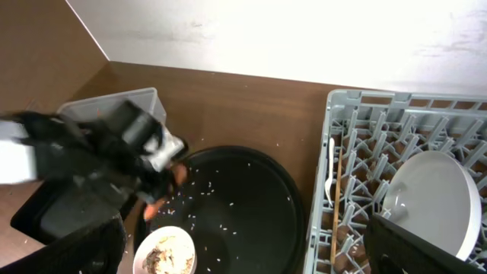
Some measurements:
- The pale round plate at column 431, row 200: still ahead of the fingertips after they advance 0.55 m in the direction they face? Yes or no?
= no
- sideways move needed to align with the pale round plate at column 431, row 200? Give it in meters.
= 0.284 right
